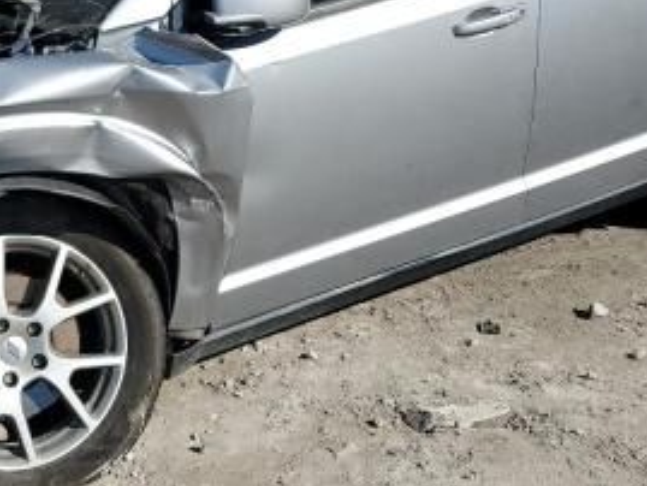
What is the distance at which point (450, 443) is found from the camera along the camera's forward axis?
12.8 ft

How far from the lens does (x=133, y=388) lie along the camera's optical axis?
3616 mm

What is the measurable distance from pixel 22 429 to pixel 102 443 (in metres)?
0.22

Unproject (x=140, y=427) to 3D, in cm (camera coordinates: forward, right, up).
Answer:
(366, -49, -49)

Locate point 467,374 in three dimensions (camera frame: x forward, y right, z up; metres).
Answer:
(4.29, 0.45, -0.40)

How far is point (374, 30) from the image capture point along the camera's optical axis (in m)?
3.85

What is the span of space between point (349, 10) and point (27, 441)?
1477 millimetres

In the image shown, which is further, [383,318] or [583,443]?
[383,318]

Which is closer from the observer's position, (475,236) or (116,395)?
(116,395)

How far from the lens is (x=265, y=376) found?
14.1 feet

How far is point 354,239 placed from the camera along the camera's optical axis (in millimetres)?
4008

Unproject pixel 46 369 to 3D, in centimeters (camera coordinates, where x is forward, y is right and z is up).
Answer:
(349, -72, -33)

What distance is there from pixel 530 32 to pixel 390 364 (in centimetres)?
113

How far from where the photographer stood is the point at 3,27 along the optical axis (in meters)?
3.70

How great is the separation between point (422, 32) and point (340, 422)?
3.81 ft

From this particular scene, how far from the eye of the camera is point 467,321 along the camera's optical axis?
467 cm

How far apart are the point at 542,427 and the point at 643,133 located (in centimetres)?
124

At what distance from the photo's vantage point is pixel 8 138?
3.23 m

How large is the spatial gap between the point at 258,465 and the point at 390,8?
1.35m

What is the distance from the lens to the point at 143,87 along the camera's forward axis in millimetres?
3393
